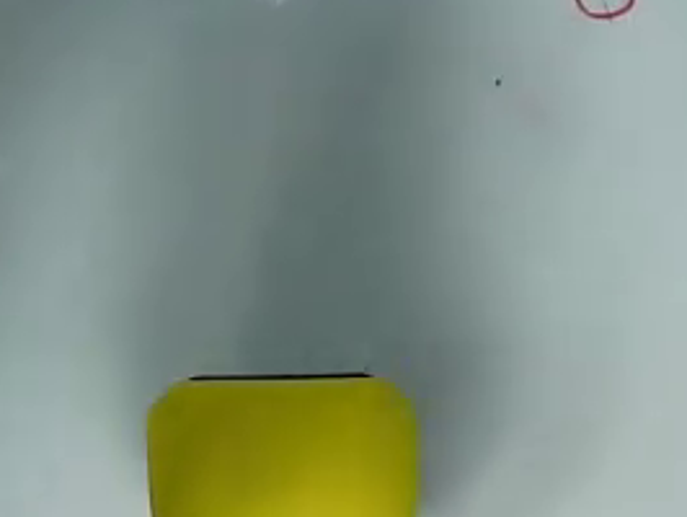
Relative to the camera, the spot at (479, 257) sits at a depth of 15.7 cm.
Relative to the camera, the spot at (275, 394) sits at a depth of 8.8 cm.
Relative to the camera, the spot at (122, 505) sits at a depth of 13.7 cm.
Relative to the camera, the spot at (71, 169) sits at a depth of 15.8 cm.
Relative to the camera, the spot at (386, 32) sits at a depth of 17.2 cm.
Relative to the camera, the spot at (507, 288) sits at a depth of 15.5 cm.
